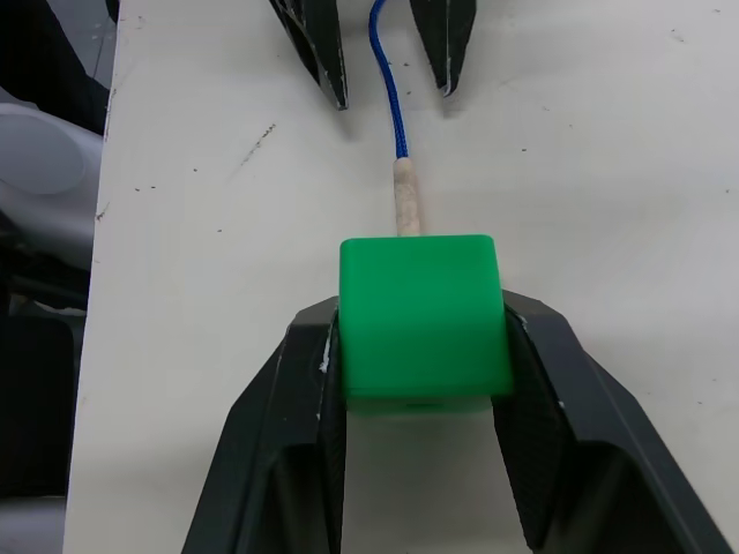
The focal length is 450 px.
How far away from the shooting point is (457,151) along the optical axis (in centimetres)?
11.9

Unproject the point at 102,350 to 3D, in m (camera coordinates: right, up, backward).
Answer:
(-0.062, -0.018, -0.103)

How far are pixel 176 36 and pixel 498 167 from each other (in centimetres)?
11.1

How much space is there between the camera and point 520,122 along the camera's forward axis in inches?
4.79

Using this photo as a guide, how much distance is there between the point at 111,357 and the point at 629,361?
0.378ft

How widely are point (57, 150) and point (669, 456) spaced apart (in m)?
0.351

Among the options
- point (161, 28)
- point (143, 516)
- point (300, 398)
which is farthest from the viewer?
point (161, 28)

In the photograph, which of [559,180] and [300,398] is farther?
[559,180]

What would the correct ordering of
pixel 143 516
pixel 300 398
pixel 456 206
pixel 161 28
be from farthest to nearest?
1. pixel 161 28
2. pixel 456 206
3. pixel 143 516
4. pixel 300 398

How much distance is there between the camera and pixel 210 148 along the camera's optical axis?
0.125 metres

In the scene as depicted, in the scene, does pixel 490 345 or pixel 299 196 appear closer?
pixel 490 345

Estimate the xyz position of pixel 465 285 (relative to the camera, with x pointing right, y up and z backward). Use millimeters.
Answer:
(17, -2, -78)

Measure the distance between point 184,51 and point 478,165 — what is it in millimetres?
100

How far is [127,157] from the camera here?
4.91 inches

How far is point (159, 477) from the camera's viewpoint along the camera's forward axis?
0.304 ft

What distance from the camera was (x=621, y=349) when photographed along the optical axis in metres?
0.097

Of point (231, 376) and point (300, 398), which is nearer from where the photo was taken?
point (300, 398)

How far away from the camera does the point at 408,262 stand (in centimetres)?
8.1

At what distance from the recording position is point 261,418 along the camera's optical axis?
63mm

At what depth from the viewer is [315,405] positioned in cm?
6.2

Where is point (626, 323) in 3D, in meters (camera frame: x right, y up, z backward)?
(0.057, -0.011, -0.100)
